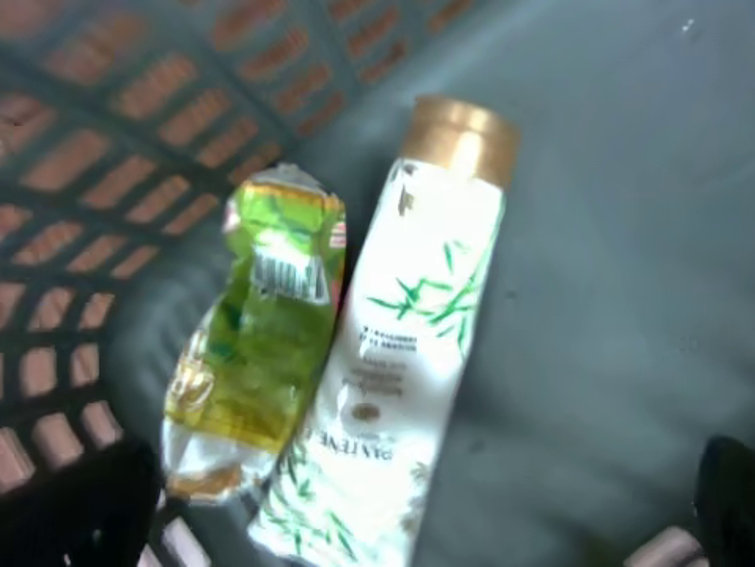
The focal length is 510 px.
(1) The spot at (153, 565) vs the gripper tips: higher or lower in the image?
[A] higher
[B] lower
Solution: B
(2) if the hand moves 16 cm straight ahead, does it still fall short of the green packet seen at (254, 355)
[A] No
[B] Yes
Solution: A
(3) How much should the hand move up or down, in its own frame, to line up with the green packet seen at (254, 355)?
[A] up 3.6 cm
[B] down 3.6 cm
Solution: B
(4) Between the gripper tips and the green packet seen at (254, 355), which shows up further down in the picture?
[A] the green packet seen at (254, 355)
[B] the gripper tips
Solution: B
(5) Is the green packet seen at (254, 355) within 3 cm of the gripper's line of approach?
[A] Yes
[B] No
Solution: B
